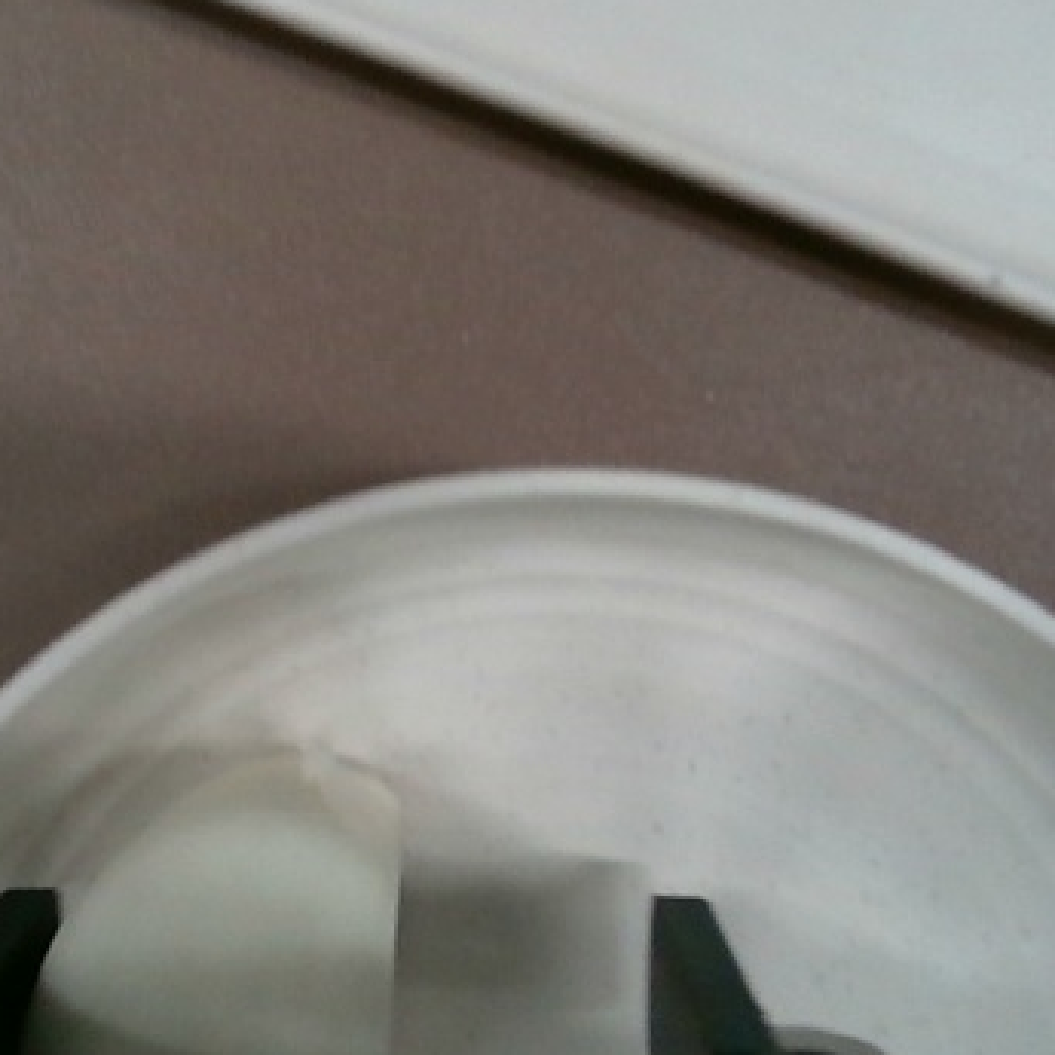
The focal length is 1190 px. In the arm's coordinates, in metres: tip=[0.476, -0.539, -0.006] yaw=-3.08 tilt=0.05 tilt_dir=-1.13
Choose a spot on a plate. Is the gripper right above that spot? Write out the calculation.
Plate: at (973, 857)
Spot straight below the gripper: (354, 981)
Error right in the picture ≈ 0.083 m
Error up in the picture ≈ 0.018 m
Picture right, in the arm's axes = (cos(yaw), sin(yaw)) = (cos(-3.08), sin(-3.08)) = (-0.998, -0.062)
Picture up, in the arm's axes = (-sin(yaw), cos(yaw)) = (0.062, -0.998)
Move = error right · picture right + error up · picture up = 0.083 · (-0.998, -0.062) + 0.018 · (0.062, -0.998) = (-0.082, -0.023) m
New position = tip + move = (0.476, -0.539) + (-0.082, -0.023) = (0.394, -0.562) m
Distance to move = √((-0.082)² + (-0.023)²) = 0.085 m
Lined up (within 0.02 m)? 0.085 ≥ 0.02, so no
